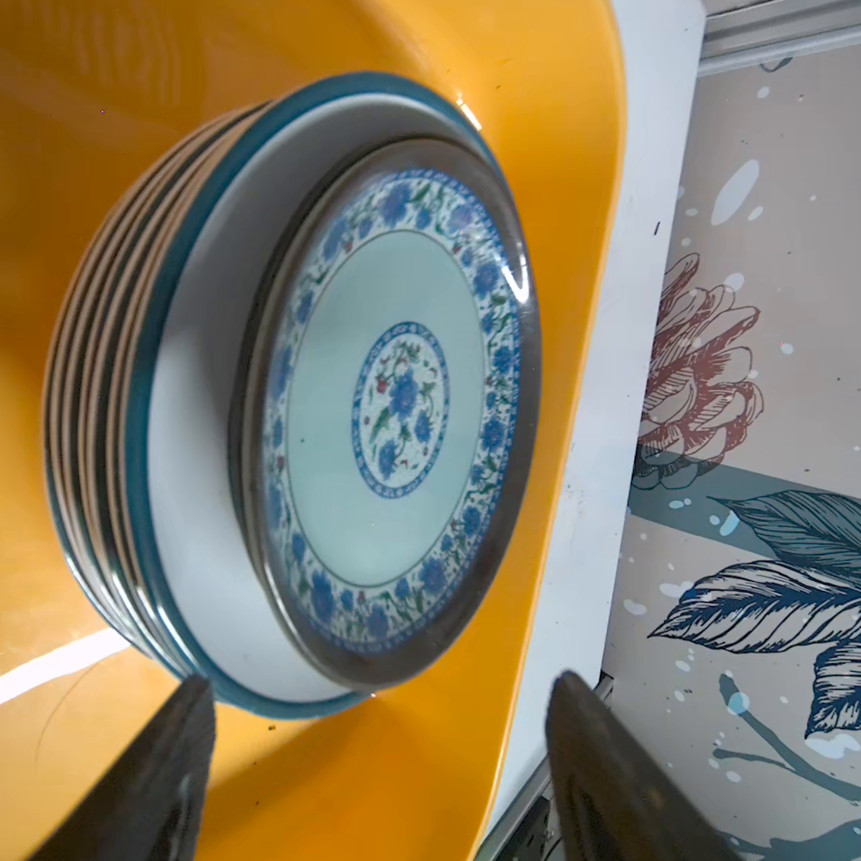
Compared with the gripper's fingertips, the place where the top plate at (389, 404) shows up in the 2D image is higher.
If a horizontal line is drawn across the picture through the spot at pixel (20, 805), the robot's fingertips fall above it.
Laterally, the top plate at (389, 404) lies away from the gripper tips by 0.003 m to the right.
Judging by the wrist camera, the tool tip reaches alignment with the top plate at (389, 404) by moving up.
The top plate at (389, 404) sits 0.159 m from the camera.
